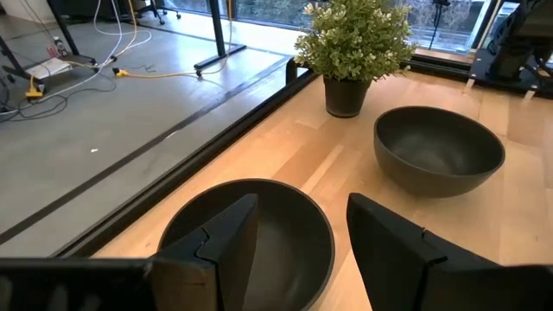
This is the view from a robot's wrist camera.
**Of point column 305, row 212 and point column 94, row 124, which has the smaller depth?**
It's point column 305, row 212.

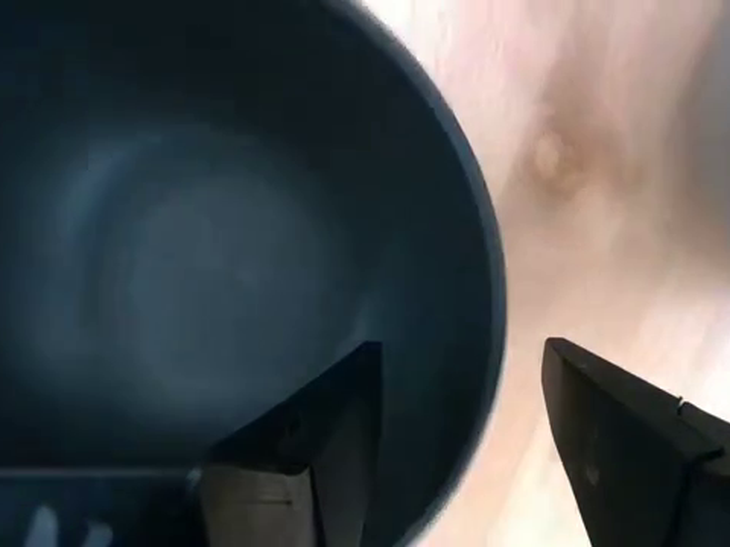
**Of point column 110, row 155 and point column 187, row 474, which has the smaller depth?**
It's point column 187, row 474.

